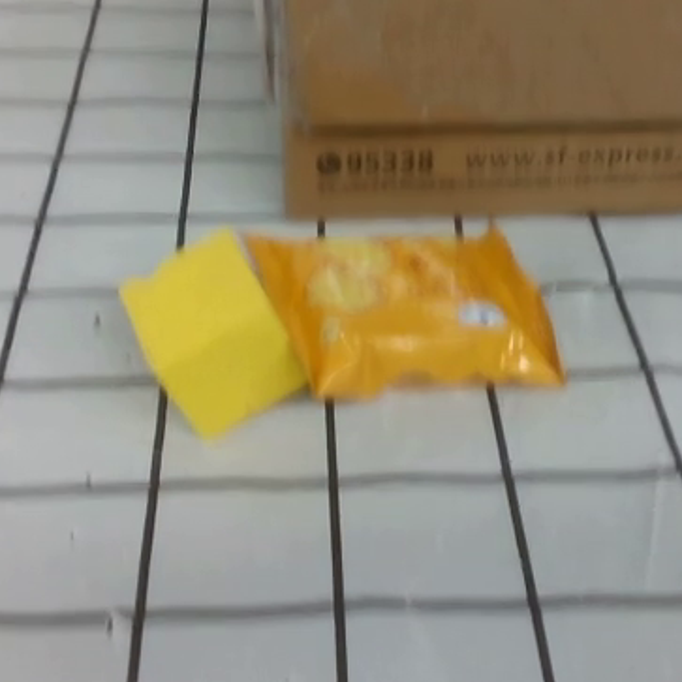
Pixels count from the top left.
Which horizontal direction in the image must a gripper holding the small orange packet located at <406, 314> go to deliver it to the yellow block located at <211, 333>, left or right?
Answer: left
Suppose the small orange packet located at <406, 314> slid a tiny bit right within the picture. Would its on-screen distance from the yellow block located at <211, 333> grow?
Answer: yes
